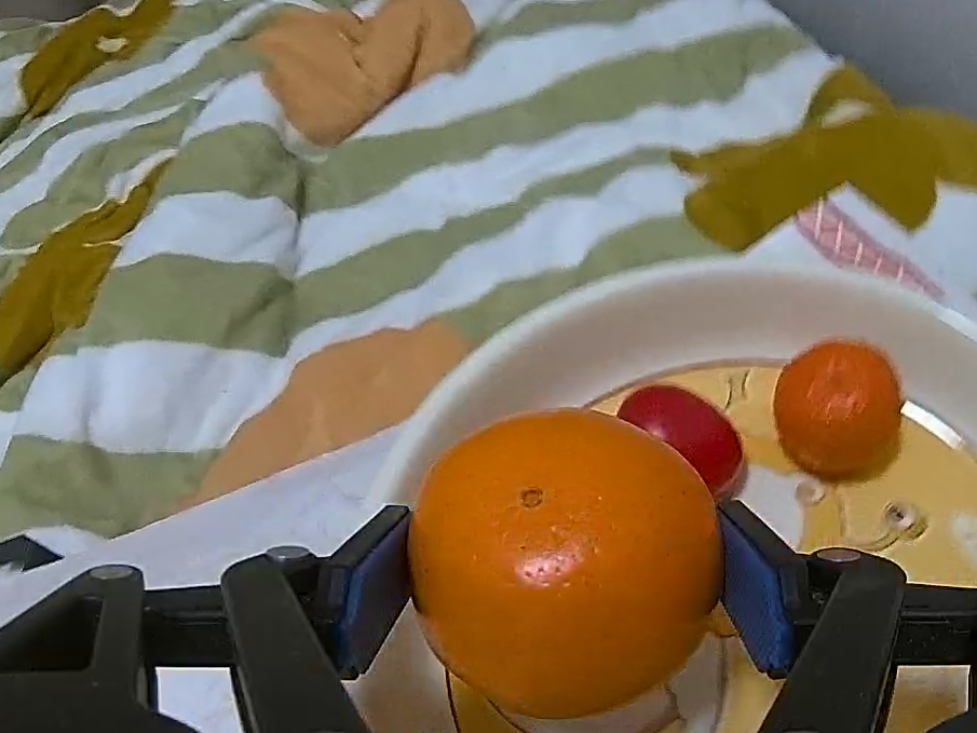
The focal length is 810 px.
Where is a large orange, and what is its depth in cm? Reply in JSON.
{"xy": [564, 539], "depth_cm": 12.4}
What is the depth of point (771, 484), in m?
0.219
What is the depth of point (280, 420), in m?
0.444
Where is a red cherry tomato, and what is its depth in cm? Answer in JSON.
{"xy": [719, 446], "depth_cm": 20.8}
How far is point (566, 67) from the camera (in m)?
0.692
